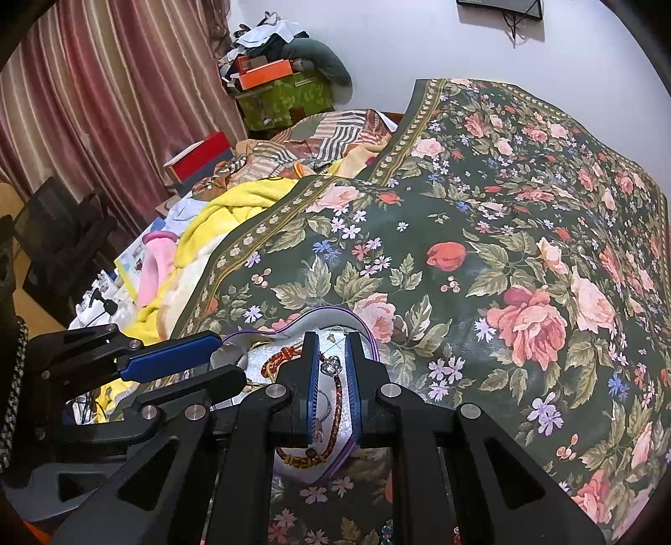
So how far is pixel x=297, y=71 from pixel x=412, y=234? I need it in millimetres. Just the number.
1420

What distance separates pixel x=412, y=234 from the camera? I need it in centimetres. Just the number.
19.6

